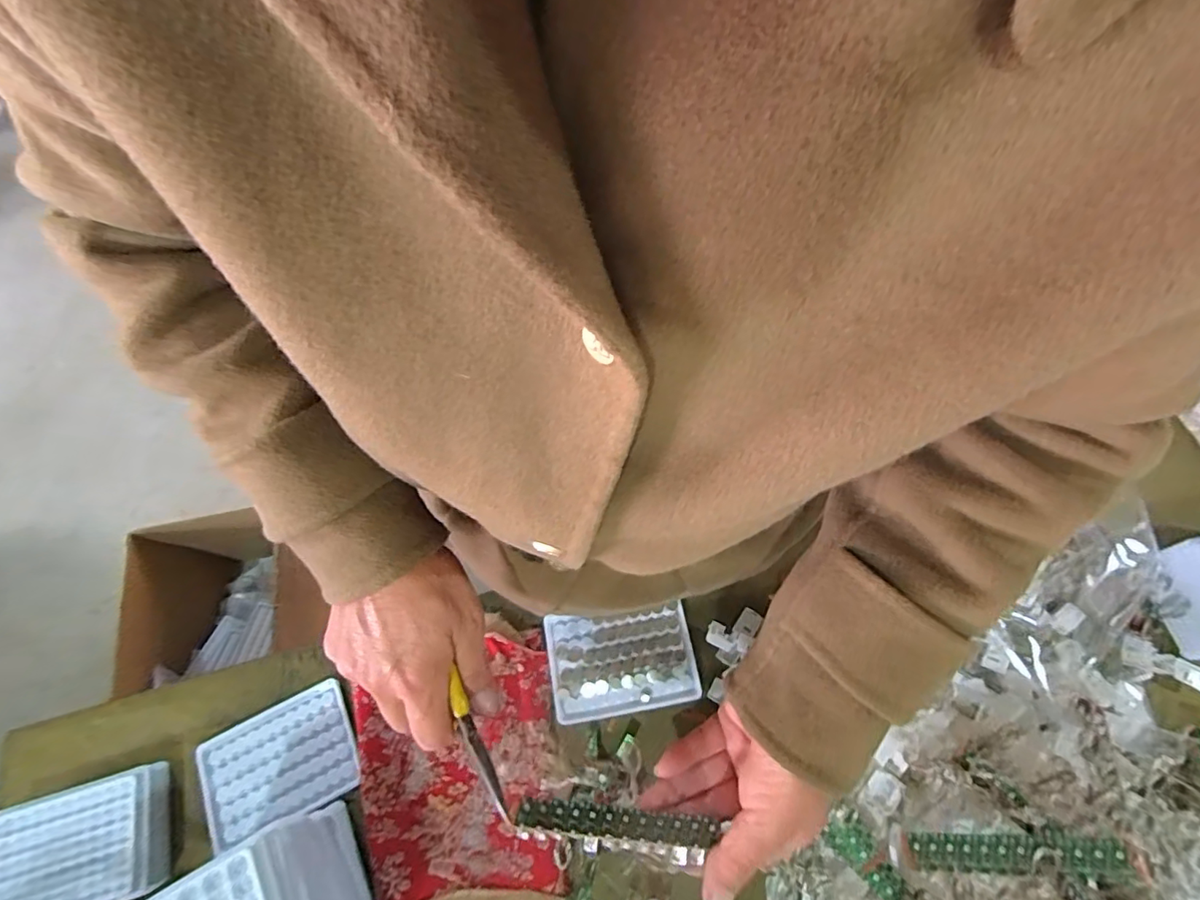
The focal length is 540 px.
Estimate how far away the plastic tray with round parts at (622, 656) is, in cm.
49.3
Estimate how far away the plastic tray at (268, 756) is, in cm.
47.9
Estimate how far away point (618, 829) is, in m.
0.30
